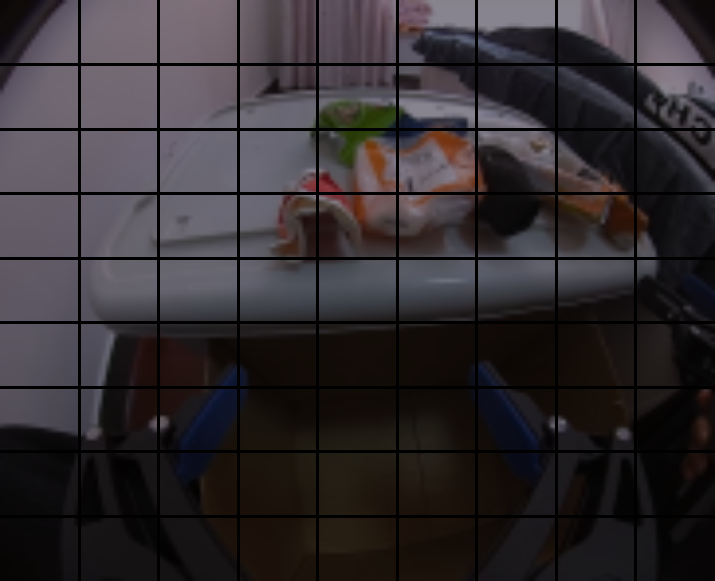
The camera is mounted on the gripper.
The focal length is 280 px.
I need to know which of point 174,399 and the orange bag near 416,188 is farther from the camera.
point 174,399

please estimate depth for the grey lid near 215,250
17.7 centimeters

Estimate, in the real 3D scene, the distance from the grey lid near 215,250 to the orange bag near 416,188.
14.6 centimeters

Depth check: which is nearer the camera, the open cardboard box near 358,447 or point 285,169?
point 285,169

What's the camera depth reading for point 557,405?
25.0 centimeters

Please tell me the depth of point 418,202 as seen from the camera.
15.7 centimeters

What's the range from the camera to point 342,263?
16.7 centimeters

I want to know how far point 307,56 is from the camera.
135.9 centimeters

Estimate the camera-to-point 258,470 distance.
22.6 centimeters

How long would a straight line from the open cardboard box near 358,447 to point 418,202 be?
39.5 centimeters

